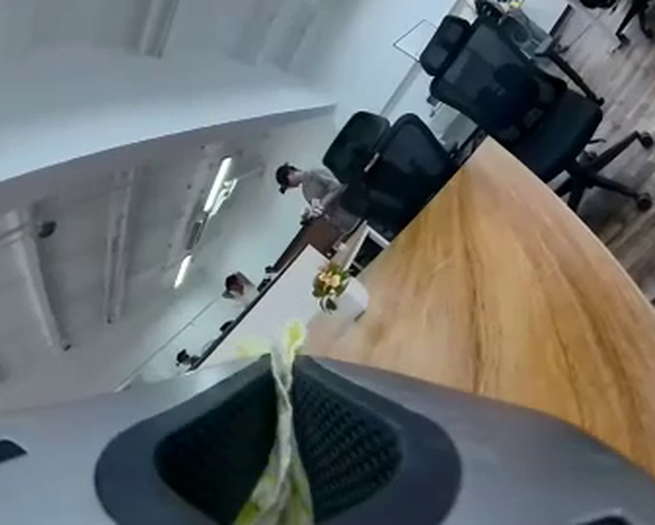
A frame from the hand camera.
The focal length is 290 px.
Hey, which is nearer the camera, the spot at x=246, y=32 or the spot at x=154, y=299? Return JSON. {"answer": "spot at x=246, y=32"}
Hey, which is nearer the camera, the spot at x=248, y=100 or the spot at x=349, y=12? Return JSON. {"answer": "spot at x=248, y=100"}
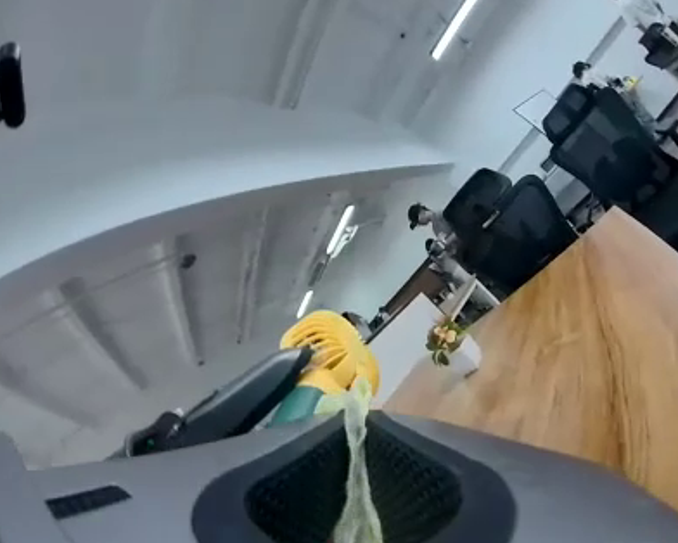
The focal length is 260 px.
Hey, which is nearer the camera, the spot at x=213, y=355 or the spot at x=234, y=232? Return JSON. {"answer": "spot at x=234, y=232"}
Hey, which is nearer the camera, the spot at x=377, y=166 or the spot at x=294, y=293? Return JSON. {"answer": "spot at x=377, y=166"}
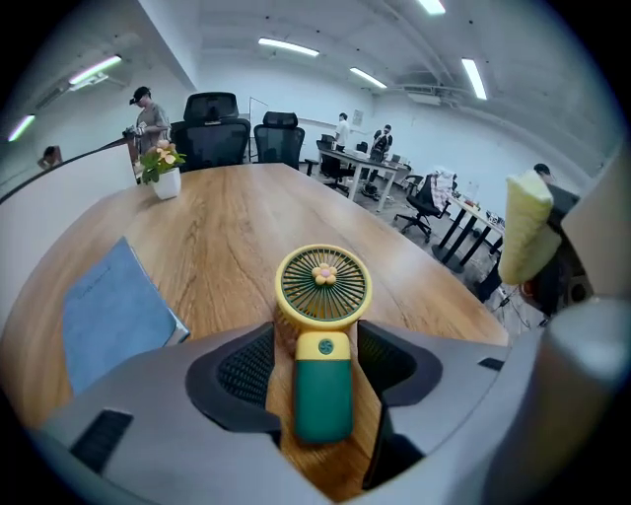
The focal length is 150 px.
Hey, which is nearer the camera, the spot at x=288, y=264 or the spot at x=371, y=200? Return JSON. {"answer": "spot at x=288, y=264"}
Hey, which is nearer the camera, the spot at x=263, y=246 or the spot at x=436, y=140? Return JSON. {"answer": "spot at x=263, y=246"}
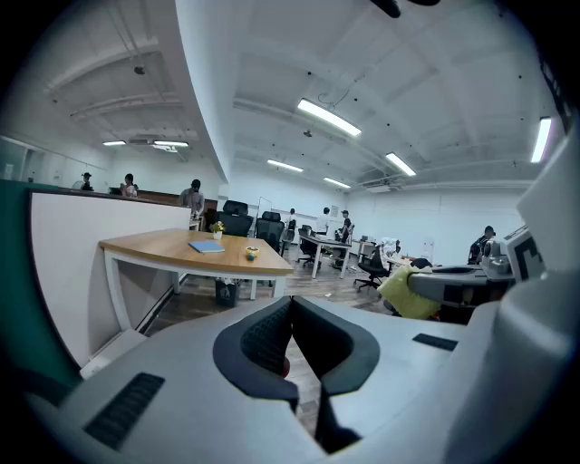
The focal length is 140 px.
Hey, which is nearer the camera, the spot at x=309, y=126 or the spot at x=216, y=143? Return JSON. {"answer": "spot at x=216, y=143"}
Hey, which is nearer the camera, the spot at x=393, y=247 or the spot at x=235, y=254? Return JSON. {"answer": "spot at x=235, y=254"}
